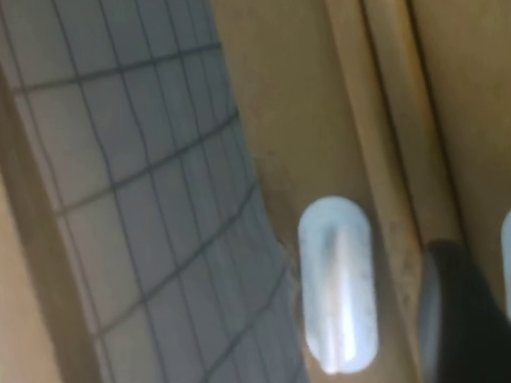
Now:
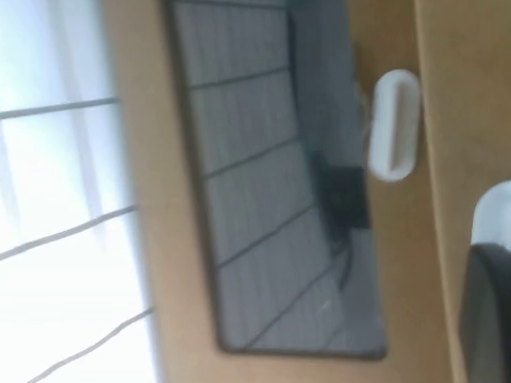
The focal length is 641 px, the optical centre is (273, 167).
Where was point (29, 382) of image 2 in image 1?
out of view
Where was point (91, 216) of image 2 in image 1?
out of view
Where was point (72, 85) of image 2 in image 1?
out of view
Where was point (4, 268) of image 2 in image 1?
out of view
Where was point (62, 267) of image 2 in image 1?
out of view
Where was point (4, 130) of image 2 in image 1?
out of view
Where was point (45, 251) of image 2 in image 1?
out of view
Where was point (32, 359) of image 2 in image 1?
out of view
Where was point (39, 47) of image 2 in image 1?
out of view
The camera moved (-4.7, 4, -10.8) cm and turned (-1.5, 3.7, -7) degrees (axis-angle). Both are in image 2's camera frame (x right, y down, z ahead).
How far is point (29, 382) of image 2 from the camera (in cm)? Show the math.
In image 1: out of view, so can't triangulate
Depth ≈ 23.9 cm
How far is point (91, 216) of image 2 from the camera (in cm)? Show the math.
In image 1: out of view, so can't triangulate
Depth ≈ 27.5 cm
